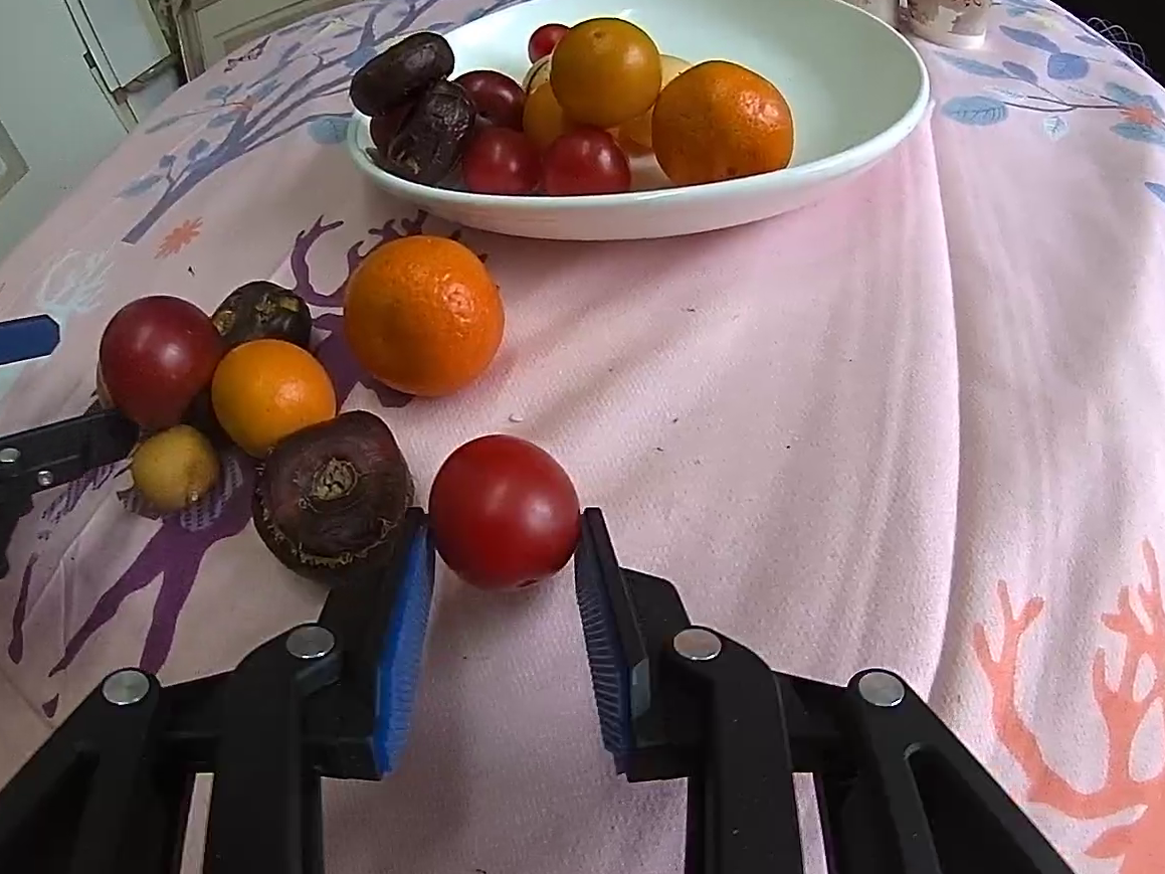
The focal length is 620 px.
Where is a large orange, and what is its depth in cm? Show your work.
Position in the image: (422, 313)
Edges: (424, 235), (424, 397)
Apparent span = 397 - 235 = 162 px
Physical span ≈ 4.4 cm
Depth = focal length × physical span / apparent span = 620 × 4.4 / 162 = 16.8 cm
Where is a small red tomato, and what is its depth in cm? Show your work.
Position in the image: (504, 511)
Edges: (477, 438), (529, 584)
Apparent span = √((529 - 477)² + (584 - 438)²) = 155 px
Physical span ≈ 2.9 cm
Depth = focal length × physical span / apparent span = 620 × 2.9 / 155 = 11.6 cm
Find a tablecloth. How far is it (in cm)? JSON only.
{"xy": [953, 410], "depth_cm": 12.9}
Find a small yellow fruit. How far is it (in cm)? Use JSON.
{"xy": [175, 468], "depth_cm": 16.4}
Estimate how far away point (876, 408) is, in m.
0.138
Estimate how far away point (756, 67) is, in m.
0.266
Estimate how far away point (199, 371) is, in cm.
16.7
